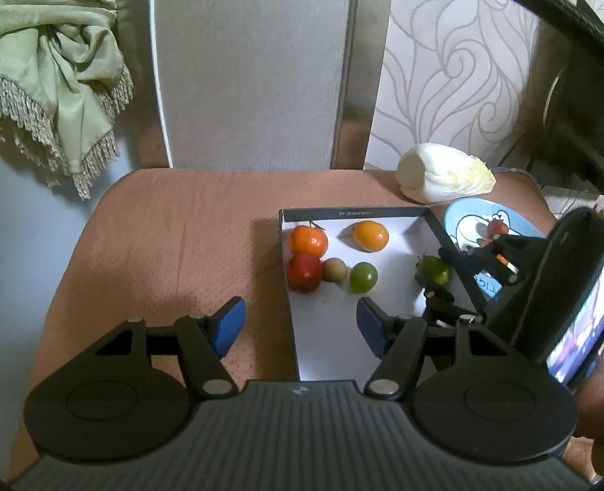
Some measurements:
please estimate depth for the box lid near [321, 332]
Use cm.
22.1 centimeters
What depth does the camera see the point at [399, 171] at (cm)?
36.4 centimeters
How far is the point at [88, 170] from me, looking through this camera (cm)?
30.1 centimeters
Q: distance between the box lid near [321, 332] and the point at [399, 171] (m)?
0.251 meters
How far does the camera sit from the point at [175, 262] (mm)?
264 millimeters
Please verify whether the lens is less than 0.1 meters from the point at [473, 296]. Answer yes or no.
No
